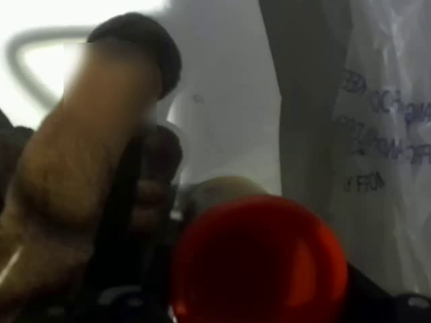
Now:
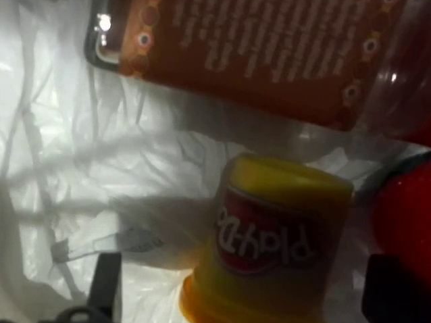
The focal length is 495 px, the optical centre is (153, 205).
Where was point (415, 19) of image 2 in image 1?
out of view
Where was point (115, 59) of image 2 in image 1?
out of view
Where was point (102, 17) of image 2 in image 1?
out of view
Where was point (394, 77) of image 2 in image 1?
out of view
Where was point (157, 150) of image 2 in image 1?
out of view
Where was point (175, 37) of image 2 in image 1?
out of view
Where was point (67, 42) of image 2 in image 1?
out of view
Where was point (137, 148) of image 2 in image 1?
out of view
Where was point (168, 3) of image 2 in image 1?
out of view
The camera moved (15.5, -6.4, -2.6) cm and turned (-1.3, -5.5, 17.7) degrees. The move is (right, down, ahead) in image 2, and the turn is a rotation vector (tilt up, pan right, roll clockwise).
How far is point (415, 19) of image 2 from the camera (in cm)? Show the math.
In image 1: out of view, so can't triangulate
Depth ~ 12.4 cm
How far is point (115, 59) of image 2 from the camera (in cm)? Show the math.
In image 1: out of view, so can't triangulate
Depth ~ 13.0 cm
